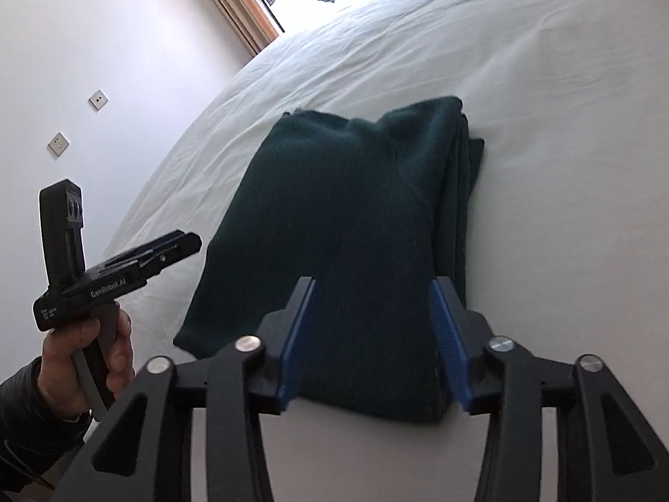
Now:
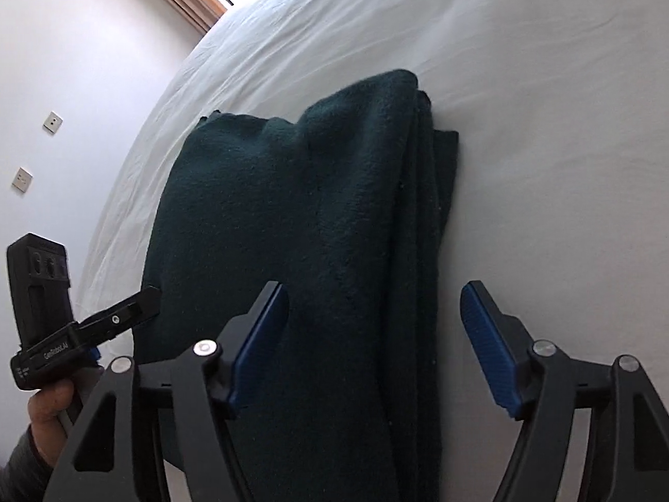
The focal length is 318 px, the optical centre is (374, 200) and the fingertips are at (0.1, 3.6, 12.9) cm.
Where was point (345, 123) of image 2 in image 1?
[414, 123]
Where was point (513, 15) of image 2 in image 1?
[533, 70]
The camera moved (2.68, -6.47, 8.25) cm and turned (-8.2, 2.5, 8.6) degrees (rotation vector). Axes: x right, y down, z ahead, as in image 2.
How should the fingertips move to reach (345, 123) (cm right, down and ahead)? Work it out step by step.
Match in image 1: (414, 123)
Lens distortion: small
With the camera's turn undone = (414, 123) rotated by (8.2, -2.5, -8.6) degrees = (386, 69)
Disparity in y = 69 − 123 = -54 px
Pixels from centre = 69 − 200 = -131 px
Depth = (focal length × move down − pixels from centre × move ahead) / disparity = (318 × (-6.47) − (-131) × 8.25) / (-54) = (-2057.46 − (-1080.75)) / (-54) = -976.71 / (-54) = 18.1 cm
Right of the camera = (x − centre x) × depth / focal length = (345 − 374) × 18.1 / 318 = -1.7 cm
Down from the camera = (y − centre y) × depth / focal length = (123 − 200) × 18.1 / 318 = -4.4 cm
Offset = (right, down, depth) − fingertips = (-1.7, -4.4, 18.1) − (0.1, 3.6, 12.9) = (-1.8, -8.0, 5.2) cm
Would closing now pinch that exact spot? no
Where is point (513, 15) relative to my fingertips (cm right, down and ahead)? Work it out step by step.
Match in image 1: (533, 70)
Lens distortion: too large to triangulate
Estimated depth ≈ 21.1 cm
Right of the camera ≈ 11.4 cm
Down from the camera ≈ -15.3 cm
Offset = (right, down, depth) − fingertips = (11.4, -15.3, 21.1) − (0.1, 3.6, 12.9) = (11.3, -18.9, 8.2) cm
Would closing now pinch that exact spot? no
